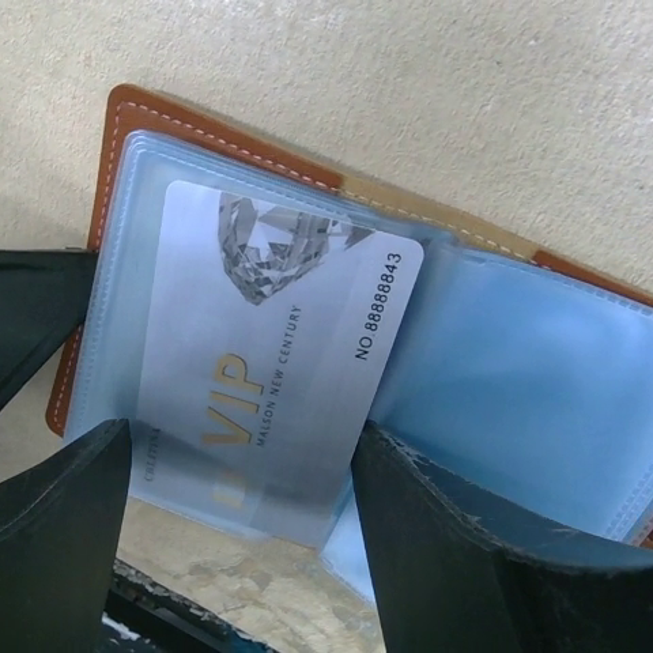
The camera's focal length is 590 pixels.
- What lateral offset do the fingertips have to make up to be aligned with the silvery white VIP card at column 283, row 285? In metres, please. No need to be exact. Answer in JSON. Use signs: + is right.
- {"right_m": 0.01}
